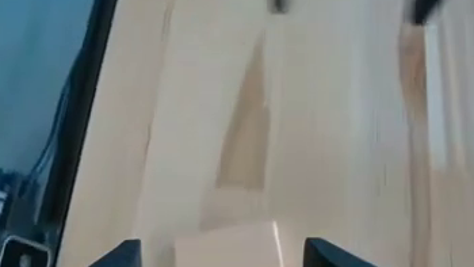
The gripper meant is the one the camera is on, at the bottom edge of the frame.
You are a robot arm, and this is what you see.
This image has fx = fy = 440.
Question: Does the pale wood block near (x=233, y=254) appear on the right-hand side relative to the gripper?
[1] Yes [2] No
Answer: 1

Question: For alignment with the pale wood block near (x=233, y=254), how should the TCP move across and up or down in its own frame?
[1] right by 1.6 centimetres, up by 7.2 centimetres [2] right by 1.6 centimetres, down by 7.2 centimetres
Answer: 2

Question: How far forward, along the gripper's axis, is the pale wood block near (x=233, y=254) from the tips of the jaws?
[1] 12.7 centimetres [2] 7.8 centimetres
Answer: 1

